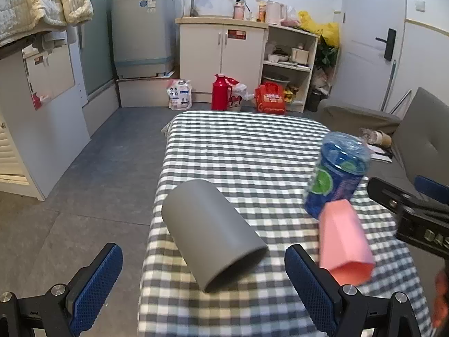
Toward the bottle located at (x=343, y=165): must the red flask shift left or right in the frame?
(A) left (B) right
(B) right
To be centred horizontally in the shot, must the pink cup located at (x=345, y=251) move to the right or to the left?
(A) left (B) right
(A) left
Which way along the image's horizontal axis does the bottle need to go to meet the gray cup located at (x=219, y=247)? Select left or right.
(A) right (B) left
(B) left
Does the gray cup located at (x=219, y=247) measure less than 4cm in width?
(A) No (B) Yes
(A) No
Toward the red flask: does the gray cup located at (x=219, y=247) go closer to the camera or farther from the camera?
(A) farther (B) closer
(A) farther
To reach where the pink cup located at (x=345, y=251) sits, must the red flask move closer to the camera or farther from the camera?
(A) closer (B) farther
(A) closer
